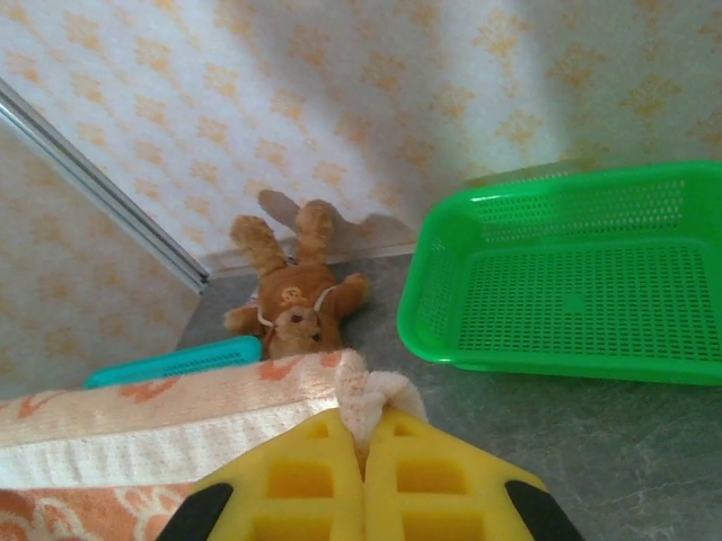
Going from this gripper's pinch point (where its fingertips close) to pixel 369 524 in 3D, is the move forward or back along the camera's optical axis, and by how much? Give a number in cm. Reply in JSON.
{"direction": "back", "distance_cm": 3.8}

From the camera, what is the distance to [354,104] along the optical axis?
23.06 inches

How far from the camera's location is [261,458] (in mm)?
71

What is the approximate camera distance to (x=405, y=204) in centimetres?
70.6

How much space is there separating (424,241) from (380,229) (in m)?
0.176

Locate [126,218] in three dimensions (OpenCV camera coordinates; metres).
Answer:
(-0.457, -0.093, 0.839)

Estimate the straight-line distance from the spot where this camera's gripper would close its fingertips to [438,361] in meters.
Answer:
0.402

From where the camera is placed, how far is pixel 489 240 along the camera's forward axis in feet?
2.136

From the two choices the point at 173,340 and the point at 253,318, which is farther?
the point at 173,340

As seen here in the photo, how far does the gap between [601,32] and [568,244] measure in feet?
0.856

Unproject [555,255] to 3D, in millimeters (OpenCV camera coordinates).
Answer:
(261, -16, 603)

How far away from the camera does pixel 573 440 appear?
46.0cm

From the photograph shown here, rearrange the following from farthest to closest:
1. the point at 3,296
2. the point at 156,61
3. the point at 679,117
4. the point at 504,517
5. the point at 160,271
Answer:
1. the point at 160,271
2. the point at 3,296
3. the point at 156,61
4. the point at 679,117
5. the point at 504,517

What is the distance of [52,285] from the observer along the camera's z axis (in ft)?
2.375

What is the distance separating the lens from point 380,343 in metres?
0.644

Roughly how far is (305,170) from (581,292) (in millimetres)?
435

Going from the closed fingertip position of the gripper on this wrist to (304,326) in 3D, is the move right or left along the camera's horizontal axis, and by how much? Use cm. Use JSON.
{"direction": "left", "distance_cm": 8.3}

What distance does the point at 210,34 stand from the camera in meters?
0.547

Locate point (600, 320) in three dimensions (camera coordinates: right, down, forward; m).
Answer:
(0.279, 0.064, 0.520)

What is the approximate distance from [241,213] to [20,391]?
0.440m

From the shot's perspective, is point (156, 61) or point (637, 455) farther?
point (156, 61)

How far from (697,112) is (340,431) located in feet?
1.998

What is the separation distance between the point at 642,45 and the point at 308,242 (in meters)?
0.504

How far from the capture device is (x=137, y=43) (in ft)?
1.890

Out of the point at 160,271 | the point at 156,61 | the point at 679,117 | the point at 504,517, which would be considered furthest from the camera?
the point at 160,271

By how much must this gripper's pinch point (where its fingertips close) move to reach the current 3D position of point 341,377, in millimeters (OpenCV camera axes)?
(-6, -12, 0)
